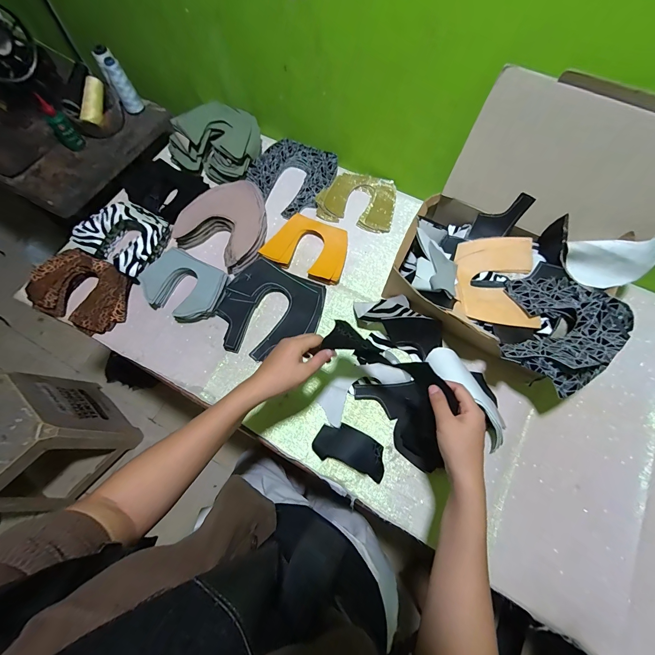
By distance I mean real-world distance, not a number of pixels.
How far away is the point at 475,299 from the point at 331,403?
0.306 metres

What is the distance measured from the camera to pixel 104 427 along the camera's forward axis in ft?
3.411

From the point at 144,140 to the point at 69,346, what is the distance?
0.972 m

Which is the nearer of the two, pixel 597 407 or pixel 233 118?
pixel 597 407

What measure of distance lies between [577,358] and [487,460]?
8.43 inches

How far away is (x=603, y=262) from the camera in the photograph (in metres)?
0.506

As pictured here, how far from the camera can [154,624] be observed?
16.8 cm

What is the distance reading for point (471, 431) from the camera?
35.9cm

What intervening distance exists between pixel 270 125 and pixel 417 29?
406mm

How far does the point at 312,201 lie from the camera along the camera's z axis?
699 mm

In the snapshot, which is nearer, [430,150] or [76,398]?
[430,150]

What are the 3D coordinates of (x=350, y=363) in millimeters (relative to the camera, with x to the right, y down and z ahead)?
(43, 67, 579)

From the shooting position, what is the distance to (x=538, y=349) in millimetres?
450

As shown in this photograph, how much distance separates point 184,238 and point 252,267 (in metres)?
0.148

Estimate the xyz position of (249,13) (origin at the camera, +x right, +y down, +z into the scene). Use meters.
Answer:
(-0.138, -0.555, 0.559)

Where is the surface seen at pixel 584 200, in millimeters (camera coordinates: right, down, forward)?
(393, -195, 484)

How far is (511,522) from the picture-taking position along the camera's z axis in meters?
0.485

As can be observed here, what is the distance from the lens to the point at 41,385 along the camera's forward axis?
0.977 metres

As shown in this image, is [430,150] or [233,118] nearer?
[430,150]

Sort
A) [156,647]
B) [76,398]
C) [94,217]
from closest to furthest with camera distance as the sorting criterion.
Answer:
1. [156,647]
2. [94,217]
3. [76,398]

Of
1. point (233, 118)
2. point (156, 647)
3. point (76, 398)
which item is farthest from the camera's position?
point (76, 398)

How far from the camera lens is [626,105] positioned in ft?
1.345

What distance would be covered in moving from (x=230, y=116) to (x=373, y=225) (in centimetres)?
41.3
